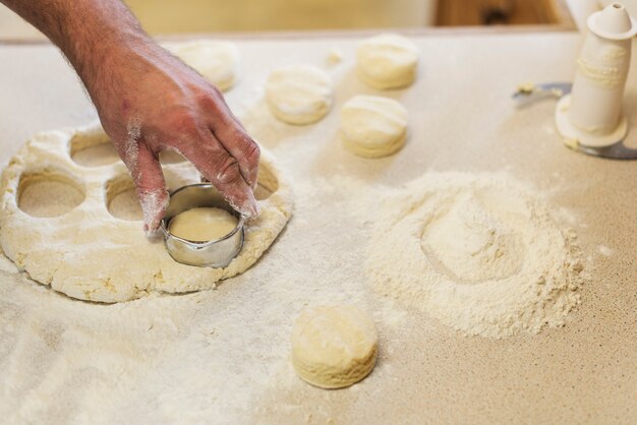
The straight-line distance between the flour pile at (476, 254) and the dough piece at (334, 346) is 162 mm.
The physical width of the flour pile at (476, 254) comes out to 181 mm.
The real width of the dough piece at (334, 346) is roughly 66 mm.
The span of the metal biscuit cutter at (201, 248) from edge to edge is 66 mm.
